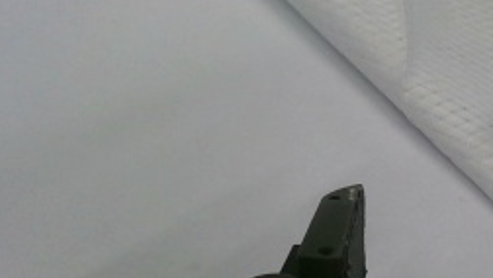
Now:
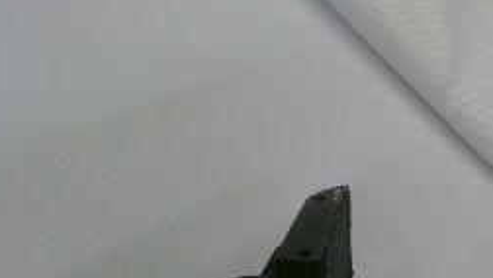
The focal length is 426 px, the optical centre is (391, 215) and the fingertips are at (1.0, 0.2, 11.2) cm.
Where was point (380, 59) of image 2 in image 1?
[334, 52]
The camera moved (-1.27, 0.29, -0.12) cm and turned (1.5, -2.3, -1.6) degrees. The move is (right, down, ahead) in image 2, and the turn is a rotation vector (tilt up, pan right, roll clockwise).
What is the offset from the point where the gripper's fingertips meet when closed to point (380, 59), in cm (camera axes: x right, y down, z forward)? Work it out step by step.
Same point in image 1: (334, 52)
Lens distortion: small
Corrected for the turn = (334, 52) rotated by (-1.5, 2.3, 1.6) degrees = (356, 64)
Disparity in x = 356 - 380 = -24 px
Pixels from centre = 356 - 391 = -35 px
Depth = (focal length × move right - pixels from centre × move ahead) / disparity = (426 × (-1.27) - (-35) × (-0.12)) / (-24) = (-541.02 - 4.2) / (-24) = -545.22 / (-24) = 22.7 cm
Right of the camera = (x - centre x) × depth / focal length = (380 - 391) × 22.7 / 426 = -0.6 cm
Down from the camera = (y - centre y) × depth / focal length = (59 - 215) × 22.7 / 426 = -8.3 cm
Offset = (right, down, depth) - fingertips = (-0.6, -8.3, 22.7) - (1.0, 0.2, 11.2) = (-1.6, -8.5, 11.5) cm
Would the fingertips close on that exact spot? no
